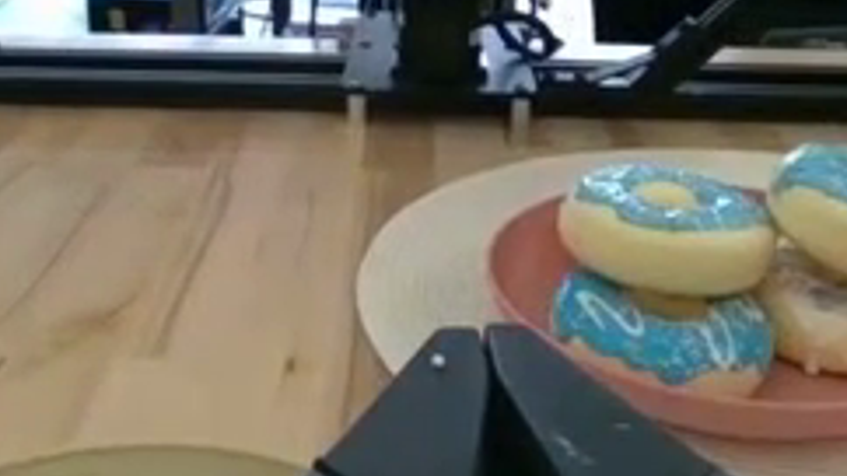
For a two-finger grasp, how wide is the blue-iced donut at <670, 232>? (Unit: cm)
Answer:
8.1 centimeters
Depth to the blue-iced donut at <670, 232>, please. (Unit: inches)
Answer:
16.4 inches
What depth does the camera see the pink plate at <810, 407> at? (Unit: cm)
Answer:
38.4 centimeters
